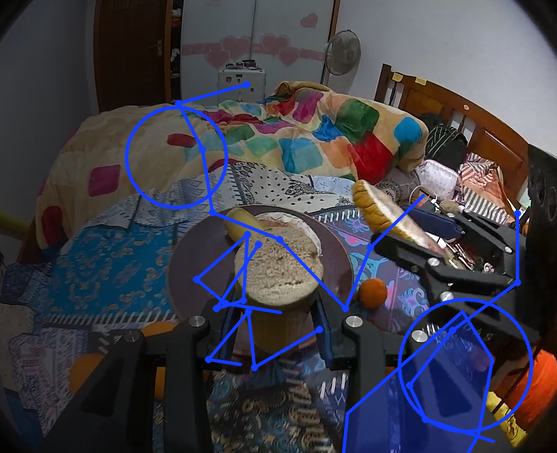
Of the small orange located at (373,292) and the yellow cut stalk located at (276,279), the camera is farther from the small orange.
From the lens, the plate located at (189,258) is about 23.2 cm away.
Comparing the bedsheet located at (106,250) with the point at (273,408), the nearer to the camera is the point at (273,408).
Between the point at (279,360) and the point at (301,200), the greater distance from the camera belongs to the point at (301,200).
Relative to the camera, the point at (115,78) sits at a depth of 148.5 cm.
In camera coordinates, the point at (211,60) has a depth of 143.5 cm.
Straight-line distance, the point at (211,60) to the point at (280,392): 207.9 cm.
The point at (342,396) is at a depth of 14.4 cm.
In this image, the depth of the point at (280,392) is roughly 14.9 cm.
